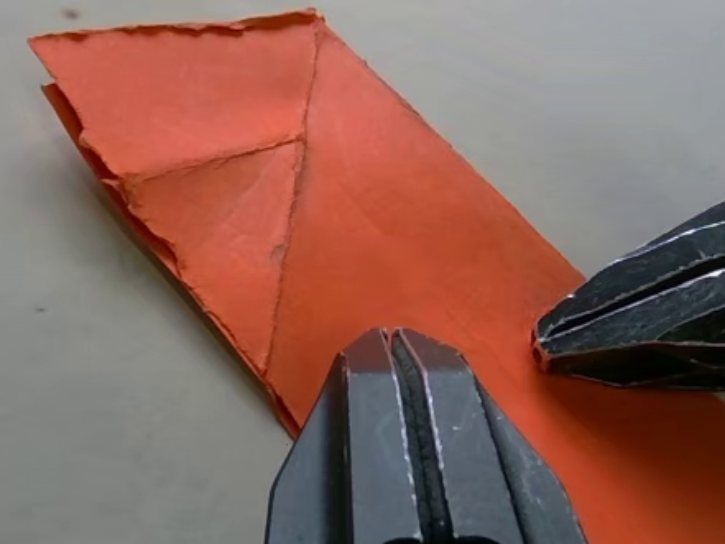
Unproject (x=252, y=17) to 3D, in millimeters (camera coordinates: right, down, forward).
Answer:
(-26, -60, 155)

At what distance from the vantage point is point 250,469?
0.317 feet

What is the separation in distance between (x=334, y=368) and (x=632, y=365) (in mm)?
61

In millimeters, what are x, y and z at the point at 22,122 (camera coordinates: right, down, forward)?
(-64, -28, 120)

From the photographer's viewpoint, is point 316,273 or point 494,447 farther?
point 316,273

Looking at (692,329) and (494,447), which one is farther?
(692,329)

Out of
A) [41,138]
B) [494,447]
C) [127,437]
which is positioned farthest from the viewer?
[41,138]

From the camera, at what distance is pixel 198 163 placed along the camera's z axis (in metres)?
0.113

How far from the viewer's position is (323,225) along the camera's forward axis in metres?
0.116

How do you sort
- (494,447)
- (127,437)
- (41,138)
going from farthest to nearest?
(41,138), (127,437), (494,447)

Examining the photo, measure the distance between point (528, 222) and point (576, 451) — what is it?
0.057 m

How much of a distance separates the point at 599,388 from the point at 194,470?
77 mm

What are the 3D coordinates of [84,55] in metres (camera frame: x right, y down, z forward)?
(-0.052, -0.040, 0.120)

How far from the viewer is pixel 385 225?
12.3 centimetres

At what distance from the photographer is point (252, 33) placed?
0.144 metres

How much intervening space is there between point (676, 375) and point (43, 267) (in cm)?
10.9

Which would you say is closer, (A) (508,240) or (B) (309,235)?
(B) (309,235)

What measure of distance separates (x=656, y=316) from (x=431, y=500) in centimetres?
6.6

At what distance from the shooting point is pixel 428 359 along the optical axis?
82 mm

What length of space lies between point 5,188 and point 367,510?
0.293 feet

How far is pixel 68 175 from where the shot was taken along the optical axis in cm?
11.7

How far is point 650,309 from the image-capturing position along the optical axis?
11.1 centimetres

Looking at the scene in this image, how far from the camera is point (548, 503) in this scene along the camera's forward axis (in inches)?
2.49
